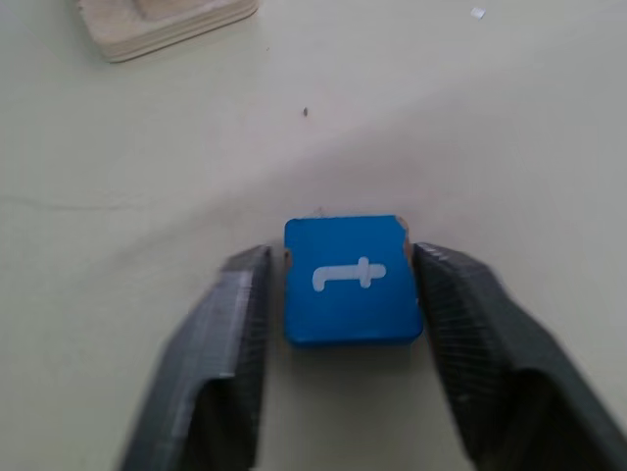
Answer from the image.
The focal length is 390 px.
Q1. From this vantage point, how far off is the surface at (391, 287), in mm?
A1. Seen from the camera, the surface at (391, 287) lies at a depth of 91 mm.

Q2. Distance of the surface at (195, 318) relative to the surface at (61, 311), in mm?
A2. The actual distance between the surface at (61, 311) and the surface at (195, 318) is close to 54 mm.

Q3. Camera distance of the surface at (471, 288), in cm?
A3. Seen from the camera, the surface at (471, 288) lies at a depth of 7 cm.

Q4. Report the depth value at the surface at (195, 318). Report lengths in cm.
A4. The distance between the lens and the surface at (195, 318) is 7 cm.

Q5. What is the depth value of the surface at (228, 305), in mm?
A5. From where the picture was taken, the surface at (228, 305) is about 70 mm away.

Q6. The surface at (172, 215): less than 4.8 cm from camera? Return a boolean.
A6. False

